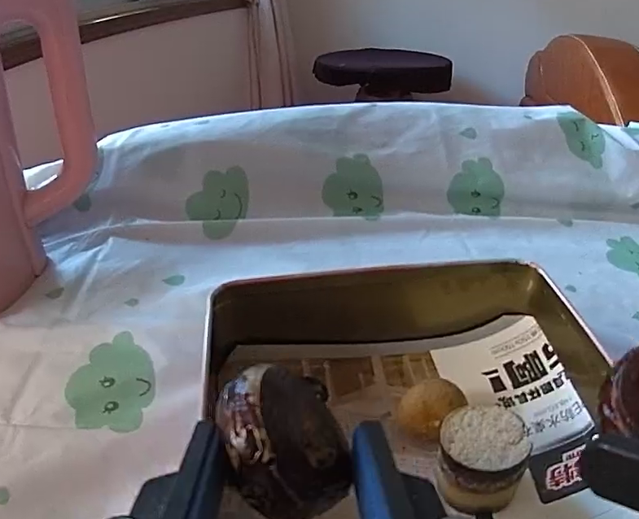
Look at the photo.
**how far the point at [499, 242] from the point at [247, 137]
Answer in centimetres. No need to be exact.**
Straight line: 19 cm.

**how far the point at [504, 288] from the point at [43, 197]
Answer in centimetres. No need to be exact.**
Straight line: 28 cm.

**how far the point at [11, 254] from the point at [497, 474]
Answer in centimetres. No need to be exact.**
Straight line: 30 cm.

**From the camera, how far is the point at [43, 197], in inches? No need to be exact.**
Around 11 in.

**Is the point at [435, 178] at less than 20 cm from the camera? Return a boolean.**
False

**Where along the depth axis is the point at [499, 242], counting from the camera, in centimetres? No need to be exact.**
The point at [499, 242] sits about 32 cm away.

